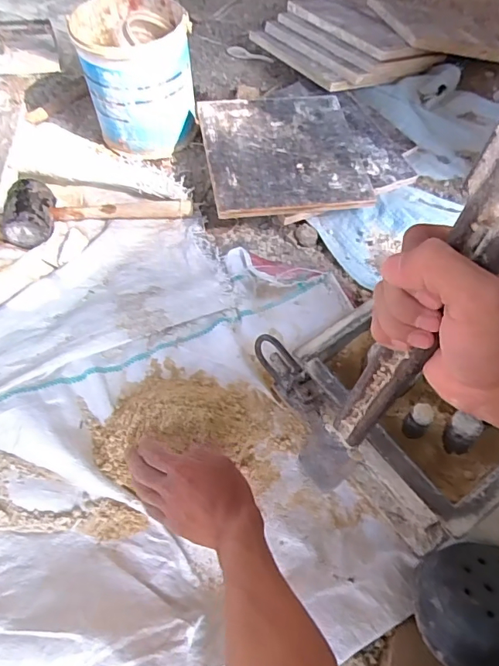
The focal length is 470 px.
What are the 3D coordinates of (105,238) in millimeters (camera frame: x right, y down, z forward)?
(-221, -145, 725)

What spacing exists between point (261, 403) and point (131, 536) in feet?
0.716

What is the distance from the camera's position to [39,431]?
0.560 m

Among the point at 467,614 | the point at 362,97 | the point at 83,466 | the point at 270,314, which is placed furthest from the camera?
the point at 362,97

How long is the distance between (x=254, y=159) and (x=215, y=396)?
0.384 m

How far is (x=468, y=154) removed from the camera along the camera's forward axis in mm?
849

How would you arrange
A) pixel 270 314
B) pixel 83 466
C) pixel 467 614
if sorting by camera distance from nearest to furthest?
pixel 467 614
pixel 83 466
pixel 270 314

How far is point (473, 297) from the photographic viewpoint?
21.5 cm

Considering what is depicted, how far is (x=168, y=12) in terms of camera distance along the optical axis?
0.747m

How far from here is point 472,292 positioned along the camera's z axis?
0.215 meters

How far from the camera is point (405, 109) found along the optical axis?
0.876 meters

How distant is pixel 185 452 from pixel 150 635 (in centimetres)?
18.3

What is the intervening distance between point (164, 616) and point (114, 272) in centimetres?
46.5

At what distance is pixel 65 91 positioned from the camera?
2.995 ft

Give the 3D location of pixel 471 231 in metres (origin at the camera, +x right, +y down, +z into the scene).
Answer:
(0.104, -0.047, 0.220)

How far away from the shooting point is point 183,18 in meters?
0.714

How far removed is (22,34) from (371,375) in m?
1.042

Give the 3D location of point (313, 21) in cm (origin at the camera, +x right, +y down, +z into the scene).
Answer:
(12.1, -58.8, 90.4)

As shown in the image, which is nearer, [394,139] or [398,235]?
[398,235]

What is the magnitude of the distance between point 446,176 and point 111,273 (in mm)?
585

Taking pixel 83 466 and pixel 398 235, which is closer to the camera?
pixel 83 466

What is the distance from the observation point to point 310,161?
750 mm

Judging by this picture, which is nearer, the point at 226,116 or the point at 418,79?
the point at 226,116
